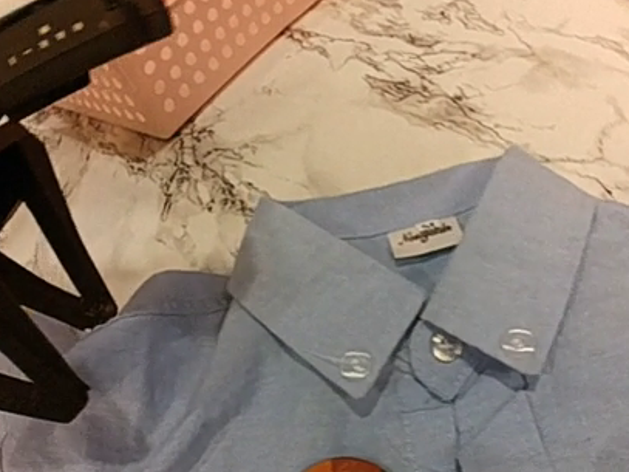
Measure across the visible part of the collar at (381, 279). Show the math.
Actual size ≈ 13.9 cm
Edge pixels: (236, 298), (581, 255)
Size in pixels = √((581 - 236)² + (298 - 255)²) = 348 px
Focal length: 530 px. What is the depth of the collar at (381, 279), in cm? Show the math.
Distance = focal length · actual size / size in pixels = 530 · 13.9 / 348 = 21.2 cm
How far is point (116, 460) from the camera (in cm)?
18.5
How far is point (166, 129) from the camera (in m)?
0.33
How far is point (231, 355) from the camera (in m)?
0.20
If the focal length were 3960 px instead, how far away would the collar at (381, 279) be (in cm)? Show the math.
Distance = focal length · actual size / size in pixels = 3960 · 13.9 / 348 = 158.2 cm
